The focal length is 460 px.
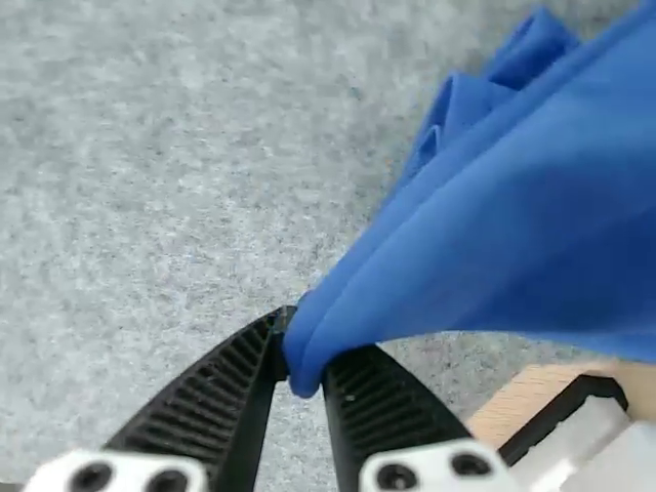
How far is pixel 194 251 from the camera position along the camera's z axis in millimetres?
180

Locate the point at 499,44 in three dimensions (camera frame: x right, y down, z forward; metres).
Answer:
(0.056, -0.060, 0.143)

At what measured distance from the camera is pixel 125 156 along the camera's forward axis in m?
0.170

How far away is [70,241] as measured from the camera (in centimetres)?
18.4

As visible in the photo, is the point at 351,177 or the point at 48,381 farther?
the point at 48,381

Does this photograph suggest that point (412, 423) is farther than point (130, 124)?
No

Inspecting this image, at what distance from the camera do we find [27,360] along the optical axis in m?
0.208

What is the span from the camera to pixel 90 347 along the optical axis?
20.2 cm

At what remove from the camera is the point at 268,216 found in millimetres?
171

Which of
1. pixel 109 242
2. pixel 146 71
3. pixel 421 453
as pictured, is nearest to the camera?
pixel 421 453

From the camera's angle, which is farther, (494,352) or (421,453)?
(494,352)

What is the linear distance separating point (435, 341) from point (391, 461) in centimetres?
11.0

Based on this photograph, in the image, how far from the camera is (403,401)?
3.73 inches

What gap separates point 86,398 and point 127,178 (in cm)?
10.7

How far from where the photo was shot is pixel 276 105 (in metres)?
0.157

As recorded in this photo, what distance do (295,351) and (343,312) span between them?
0.051ft

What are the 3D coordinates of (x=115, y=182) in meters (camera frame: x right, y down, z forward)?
(-0.075, -0.022, 0.174)

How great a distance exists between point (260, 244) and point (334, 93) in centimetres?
6.1

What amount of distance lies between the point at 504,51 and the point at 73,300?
0.608 ft

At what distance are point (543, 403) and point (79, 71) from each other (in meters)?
0.212

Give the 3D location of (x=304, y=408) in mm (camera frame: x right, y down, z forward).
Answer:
(-5, 71, 200)

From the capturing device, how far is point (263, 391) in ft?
0.359

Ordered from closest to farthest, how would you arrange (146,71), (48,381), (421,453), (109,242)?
(421,453), (146,71), (109,242), (48,381)
